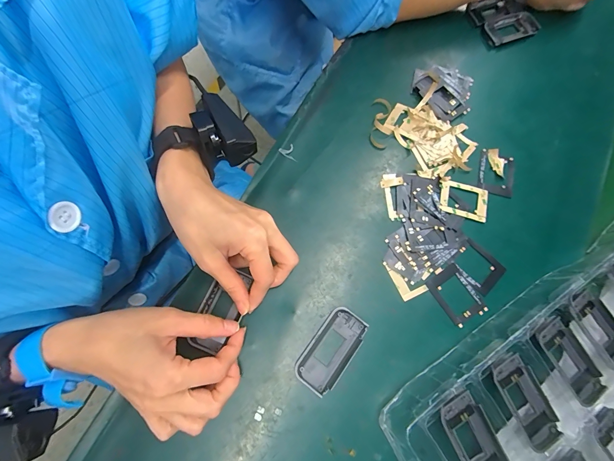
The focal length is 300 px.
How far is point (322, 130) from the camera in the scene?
35.4cm

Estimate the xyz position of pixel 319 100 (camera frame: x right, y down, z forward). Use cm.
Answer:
(1.5, -15.9, 36.8)

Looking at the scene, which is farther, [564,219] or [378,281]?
[564,219]

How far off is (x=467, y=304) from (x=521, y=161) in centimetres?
19.5

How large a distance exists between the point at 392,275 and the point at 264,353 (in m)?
0.147

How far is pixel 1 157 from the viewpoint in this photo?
0.157 meters

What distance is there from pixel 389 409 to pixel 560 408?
0.494ft

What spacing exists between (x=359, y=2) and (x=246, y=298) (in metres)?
0.361

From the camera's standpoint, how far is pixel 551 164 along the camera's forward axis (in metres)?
0.363

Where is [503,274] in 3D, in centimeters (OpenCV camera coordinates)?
(20.4, 4.5, 31.2)

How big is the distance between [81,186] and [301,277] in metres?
0.192

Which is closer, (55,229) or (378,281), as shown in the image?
(55,229)

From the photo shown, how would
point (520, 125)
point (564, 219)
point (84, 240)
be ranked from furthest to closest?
point (520, 125)
point (564, 219)
point (84, 240)

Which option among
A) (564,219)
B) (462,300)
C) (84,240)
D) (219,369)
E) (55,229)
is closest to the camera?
(55,229)

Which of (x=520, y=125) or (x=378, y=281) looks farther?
(x=520, y=125)

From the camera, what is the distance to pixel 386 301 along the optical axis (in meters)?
0.300

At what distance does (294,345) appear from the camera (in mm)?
281

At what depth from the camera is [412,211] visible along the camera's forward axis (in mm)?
325

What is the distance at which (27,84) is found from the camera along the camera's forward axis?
0.531ft

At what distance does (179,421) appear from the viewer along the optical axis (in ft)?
0.777

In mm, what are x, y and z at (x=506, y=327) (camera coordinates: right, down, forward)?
(192, 93, 290)

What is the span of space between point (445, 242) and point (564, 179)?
18.2cm

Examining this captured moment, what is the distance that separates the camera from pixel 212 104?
285mm
